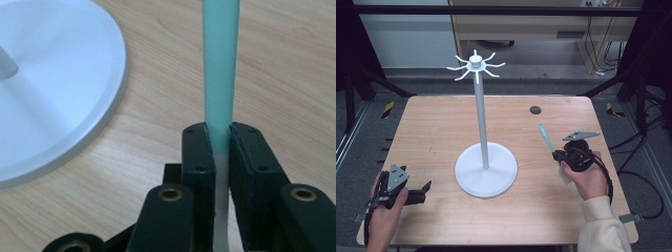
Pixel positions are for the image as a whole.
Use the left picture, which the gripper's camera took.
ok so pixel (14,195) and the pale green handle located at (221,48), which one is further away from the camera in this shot pixel (14,195)
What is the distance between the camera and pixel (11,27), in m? 0.296
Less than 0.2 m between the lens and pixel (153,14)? No
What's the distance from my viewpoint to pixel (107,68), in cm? 26.0
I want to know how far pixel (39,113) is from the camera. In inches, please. 9.7
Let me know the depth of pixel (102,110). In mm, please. 239
